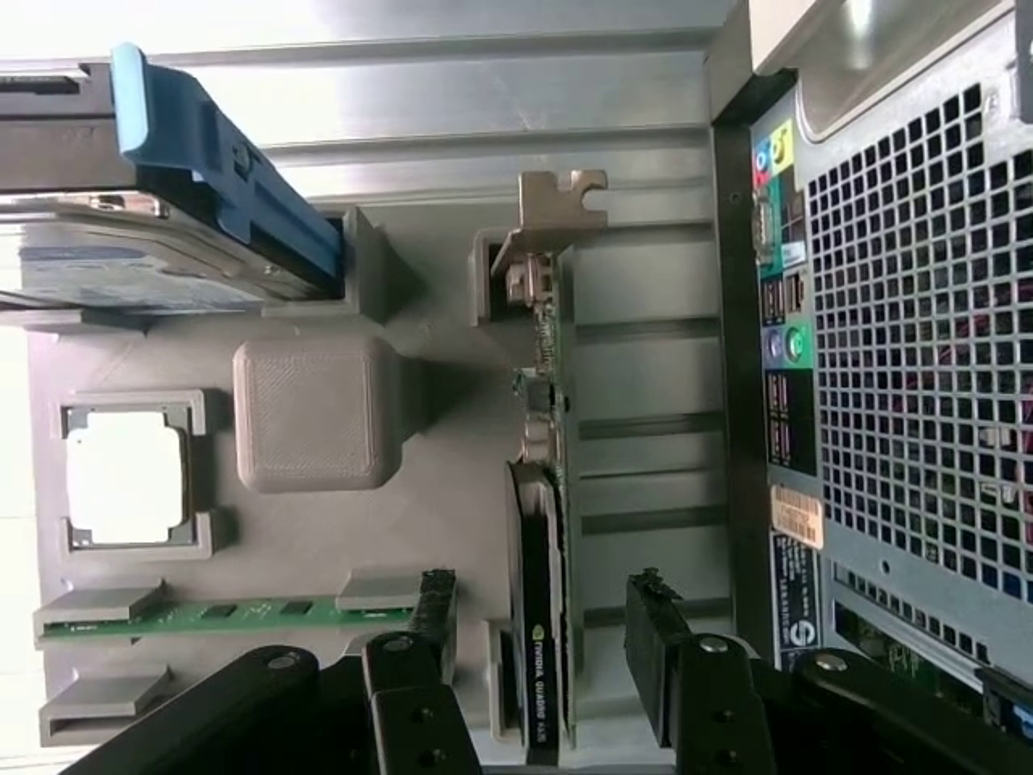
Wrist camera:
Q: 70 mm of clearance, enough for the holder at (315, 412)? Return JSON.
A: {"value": true}
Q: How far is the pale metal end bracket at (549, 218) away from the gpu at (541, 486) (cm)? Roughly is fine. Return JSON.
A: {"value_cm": 8}
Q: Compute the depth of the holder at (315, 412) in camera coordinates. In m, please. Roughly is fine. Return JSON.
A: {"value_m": 0.12}
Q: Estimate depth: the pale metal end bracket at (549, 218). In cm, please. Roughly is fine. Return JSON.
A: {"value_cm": 14}
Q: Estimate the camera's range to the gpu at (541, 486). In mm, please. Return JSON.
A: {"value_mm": 187}
